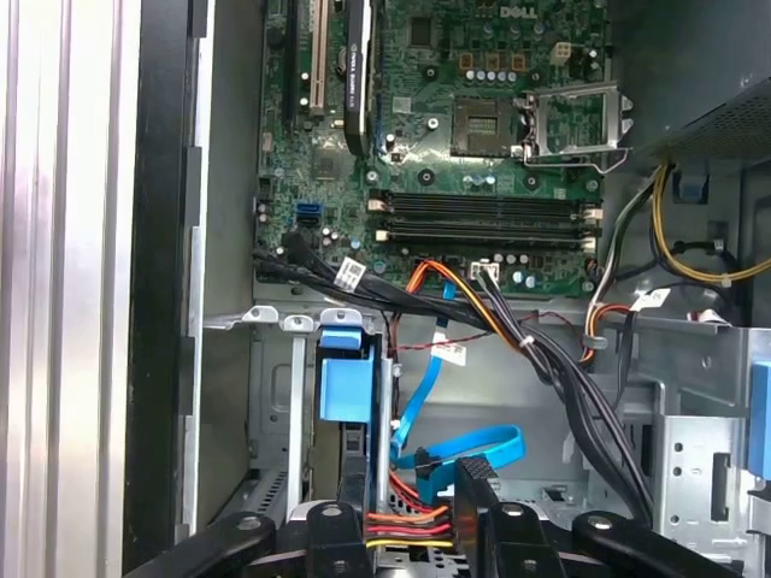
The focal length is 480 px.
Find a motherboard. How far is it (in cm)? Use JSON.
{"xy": [398, 123], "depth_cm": 34.1}
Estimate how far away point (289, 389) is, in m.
0.36
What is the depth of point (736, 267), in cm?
34.3
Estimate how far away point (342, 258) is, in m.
0.34
